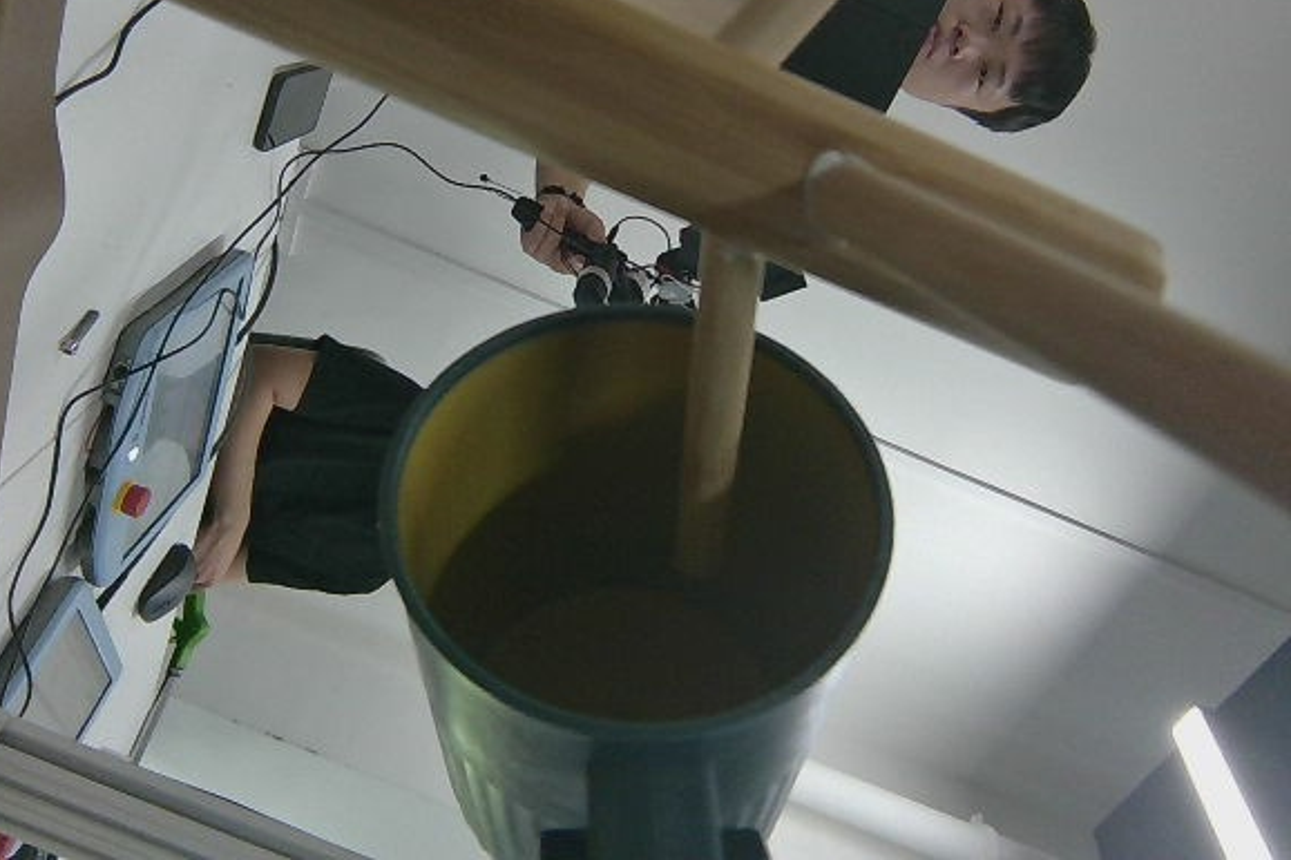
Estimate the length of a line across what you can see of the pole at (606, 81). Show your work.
Physical size: about 2.1 cm
Edge pixels: (571, 161), (637, 14)
Size in the image = sqrt((637 - 571)^2 + (161 - 14)^2) = 161 px
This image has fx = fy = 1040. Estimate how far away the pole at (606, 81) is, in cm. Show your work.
Depth = focal length * physical size / size in the image = 1040 * 2.1 / 161 = 13.6 cm
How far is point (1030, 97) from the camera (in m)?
1.309
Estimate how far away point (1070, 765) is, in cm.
301.5
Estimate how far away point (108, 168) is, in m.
0.725
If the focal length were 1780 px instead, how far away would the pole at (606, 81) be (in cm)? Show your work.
Depth = focal length * physical size / size in the image = 1780 * 2.1 / 161 = 23.2 cm
